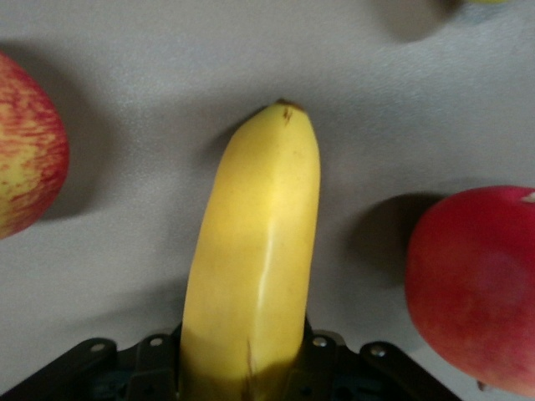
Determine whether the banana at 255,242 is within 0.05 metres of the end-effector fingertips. No
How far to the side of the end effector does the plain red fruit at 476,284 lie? Right 7.5 centimetres
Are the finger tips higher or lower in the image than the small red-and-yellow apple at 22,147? Lower
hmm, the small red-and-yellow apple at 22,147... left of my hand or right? Left
